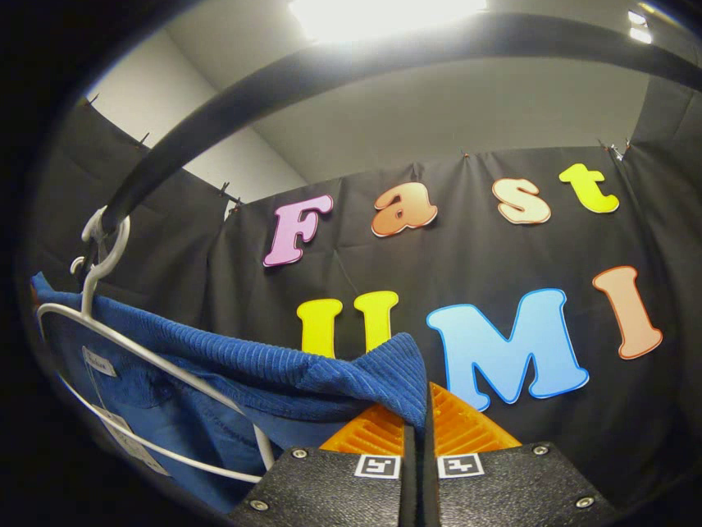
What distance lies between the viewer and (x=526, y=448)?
0.05m

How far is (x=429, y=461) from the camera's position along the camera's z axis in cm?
6.3

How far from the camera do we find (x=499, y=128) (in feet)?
5.41

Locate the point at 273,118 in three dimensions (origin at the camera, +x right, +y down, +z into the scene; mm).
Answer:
(-729, -1315, 1808)

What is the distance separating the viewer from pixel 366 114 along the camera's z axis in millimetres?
1757

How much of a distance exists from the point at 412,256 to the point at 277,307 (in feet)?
1.49

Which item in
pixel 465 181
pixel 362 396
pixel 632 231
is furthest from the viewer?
pixel 465 181

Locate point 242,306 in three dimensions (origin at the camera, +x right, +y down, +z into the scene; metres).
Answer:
(-0.392, 0.166, 0.867)

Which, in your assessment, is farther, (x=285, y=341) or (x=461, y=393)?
(x=285, y=341)

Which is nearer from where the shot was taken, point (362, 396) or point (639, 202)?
point (362, 396)

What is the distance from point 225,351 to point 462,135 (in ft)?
7.64

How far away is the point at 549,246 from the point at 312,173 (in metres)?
2.37

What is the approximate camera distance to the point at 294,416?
0.454ft

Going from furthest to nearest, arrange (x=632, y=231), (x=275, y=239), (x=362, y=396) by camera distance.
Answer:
(x=275, y=239), (x=632, y=231), (x=362, y=396)

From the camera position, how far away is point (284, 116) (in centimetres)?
178.8

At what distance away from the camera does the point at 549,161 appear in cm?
71.9

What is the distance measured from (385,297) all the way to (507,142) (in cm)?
210.3

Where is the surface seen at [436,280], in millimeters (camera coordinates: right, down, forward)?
(217, 49, 643)

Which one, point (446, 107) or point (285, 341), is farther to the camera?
point (446, 107)

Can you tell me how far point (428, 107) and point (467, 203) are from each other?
1431mm

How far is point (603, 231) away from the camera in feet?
1.61

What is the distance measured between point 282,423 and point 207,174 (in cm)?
180.8

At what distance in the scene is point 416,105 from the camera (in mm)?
1611
